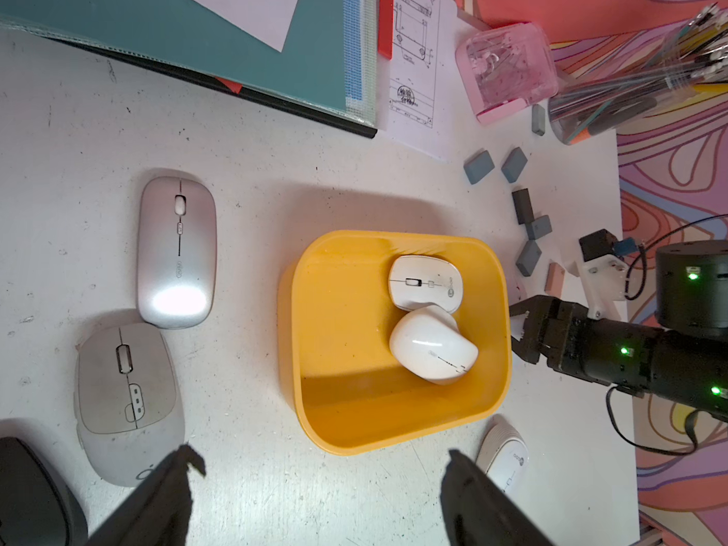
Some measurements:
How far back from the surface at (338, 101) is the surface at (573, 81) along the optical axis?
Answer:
28.5 cm
